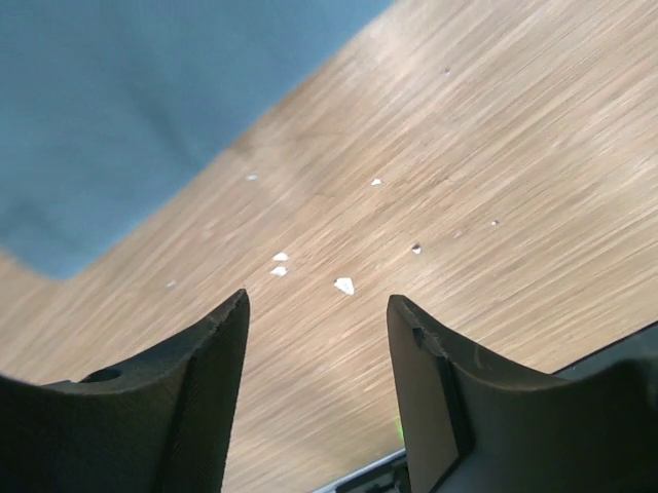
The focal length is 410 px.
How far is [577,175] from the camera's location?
0.695 feet

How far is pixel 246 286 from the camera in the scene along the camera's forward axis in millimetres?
231

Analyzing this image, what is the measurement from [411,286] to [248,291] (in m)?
0.10

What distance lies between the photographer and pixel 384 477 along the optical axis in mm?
431

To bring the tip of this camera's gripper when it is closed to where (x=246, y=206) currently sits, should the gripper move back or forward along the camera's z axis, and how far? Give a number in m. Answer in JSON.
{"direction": "forward", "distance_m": 0.047}

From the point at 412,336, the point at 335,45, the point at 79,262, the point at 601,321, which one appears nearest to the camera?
the point at 412,336

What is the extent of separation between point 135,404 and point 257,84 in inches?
5.33

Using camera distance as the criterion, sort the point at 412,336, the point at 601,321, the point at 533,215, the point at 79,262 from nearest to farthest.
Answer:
the point at 412,336, the point at 79,262, the point at 533,215, the point at 601,321

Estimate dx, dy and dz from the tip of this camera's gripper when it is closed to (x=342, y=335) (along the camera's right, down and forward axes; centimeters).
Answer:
(1.2, 4.0, 12.3)

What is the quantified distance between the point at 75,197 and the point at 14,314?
0.306ft

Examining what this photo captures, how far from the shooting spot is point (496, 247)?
238 mm

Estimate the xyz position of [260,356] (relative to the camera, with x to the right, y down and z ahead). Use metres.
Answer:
(-0.047, 0.074, 0.275)

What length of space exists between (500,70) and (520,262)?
0.12m

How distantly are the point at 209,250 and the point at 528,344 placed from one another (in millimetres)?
253

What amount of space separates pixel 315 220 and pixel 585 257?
7.05 inches

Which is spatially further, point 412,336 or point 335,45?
point 335,45

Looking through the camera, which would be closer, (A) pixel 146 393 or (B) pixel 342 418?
(A) pixel 146 393

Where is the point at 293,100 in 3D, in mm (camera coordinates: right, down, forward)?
(-15, -61, 166)

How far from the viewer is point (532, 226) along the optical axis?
23.2 cm

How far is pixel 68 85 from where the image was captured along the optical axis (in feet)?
0.49

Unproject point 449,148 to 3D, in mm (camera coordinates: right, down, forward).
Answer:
(57, -48, 191)

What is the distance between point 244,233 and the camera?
0.21 meters

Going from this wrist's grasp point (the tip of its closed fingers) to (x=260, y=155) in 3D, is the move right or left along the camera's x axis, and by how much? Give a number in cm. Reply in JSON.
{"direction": "left", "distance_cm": 2.8}

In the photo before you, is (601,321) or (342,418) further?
(342,418)

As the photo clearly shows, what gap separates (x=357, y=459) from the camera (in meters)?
0.41

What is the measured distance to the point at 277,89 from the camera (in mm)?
163

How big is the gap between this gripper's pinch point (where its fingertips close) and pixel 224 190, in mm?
76
